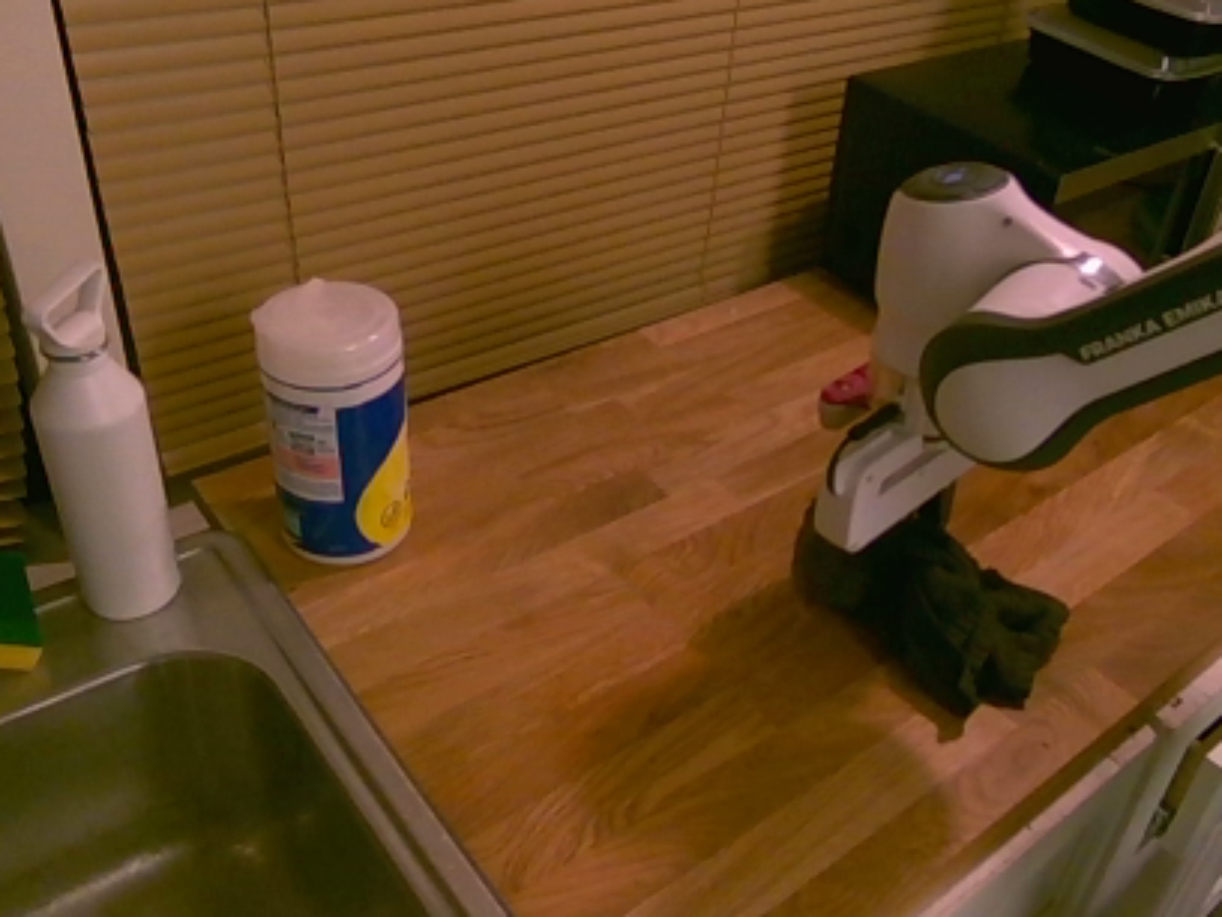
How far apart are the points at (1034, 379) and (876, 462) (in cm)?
17.9
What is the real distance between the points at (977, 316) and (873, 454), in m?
0.16
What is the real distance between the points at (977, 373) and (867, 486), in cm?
17.0
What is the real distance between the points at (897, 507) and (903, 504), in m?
0.007
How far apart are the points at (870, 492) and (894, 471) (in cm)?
2.9
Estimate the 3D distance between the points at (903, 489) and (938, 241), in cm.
19.7
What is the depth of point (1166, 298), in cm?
60.5
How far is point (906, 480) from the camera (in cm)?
85.6
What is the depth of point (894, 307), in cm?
79.9
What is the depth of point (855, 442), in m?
0.81
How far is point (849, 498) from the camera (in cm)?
83.1
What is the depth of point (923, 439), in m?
0.85
